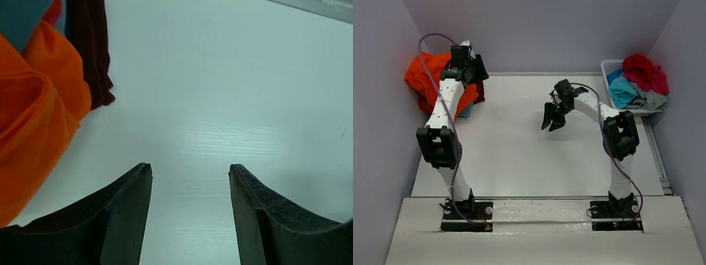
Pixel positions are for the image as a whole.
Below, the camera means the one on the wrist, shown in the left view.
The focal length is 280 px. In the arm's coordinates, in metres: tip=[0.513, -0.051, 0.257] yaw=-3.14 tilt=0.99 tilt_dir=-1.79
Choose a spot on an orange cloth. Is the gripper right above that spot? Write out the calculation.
Orange cloth: at (12, 125)
Spot straight below the gripper: (140, 159)
Gap right in the picture ≈ -0.101 m
Gap up in the picture ≈ 0.026 m
Picture right, in the arm's axes = (cos(yaw), sin(yaw)) = (cos(-3.14), sin(-3.14)) = (-1.000, -0.002)
Picture up, in the arm's axes = (-sin(yaw), cos(yaw)) = (0.002, -1.000)
Move = gap right * picture right + gap up * picture up = -0.101 * (-1.000, -0.002) + 0.026 * (0.002, -1.000) = (0.101, -0.026) m
Goal = tip + move = (0.513, -0.051) + (0.101, -0.026) = (0.614, -0.077) m
Length of the move = sqrt(0.101^2 + (-0.026)^2) = 0.104 m
Lined up (within 0.02 m)? 0.104 >= 0.02, so no
